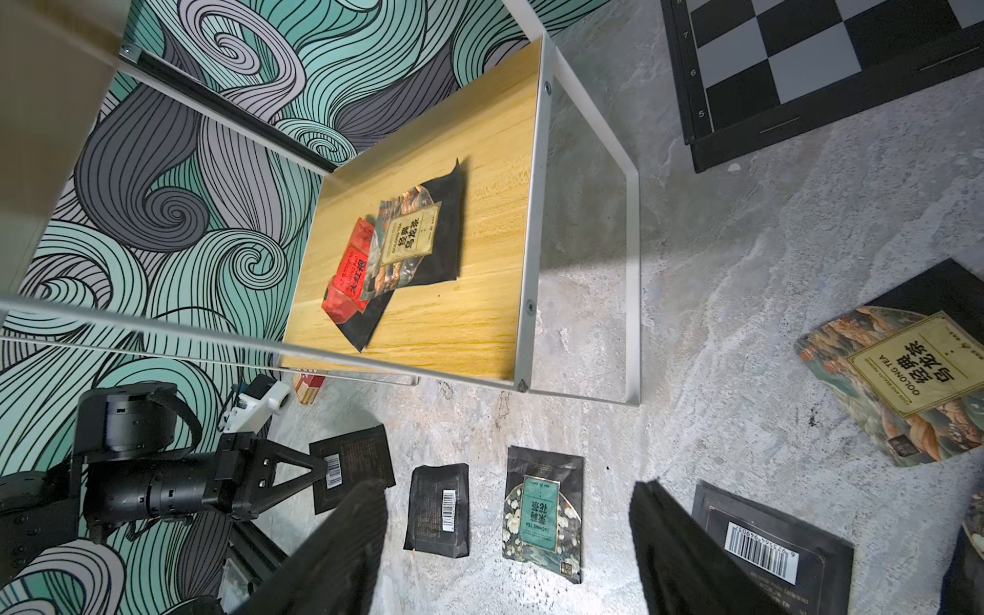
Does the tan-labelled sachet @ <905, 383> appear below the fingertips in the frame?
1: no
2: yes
1
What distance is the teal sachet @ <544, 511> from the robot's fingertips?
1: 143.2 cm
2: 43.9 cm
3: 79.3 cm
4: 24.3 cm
4
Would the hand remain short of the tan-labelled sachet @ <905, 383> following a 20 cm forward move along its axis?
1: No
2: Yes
1
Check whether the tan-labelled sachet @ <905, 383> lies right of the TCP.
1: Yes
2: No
1
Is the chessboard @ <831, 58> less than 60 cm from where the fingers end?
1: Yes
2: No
1
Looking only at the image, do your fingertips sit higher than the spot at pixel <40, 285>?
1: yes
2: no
2
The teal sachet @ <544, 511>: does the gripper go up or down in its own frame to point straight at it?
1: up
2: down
2
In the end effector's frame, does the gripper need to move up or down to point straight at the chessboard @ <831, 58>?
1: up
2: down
1
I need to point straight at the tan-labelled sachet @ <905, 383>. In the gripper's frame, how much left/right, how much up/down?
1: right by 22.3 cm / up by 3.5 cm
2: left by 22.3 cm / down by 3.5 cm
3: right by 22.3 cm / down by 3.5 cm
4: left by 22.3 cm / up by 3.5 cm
3
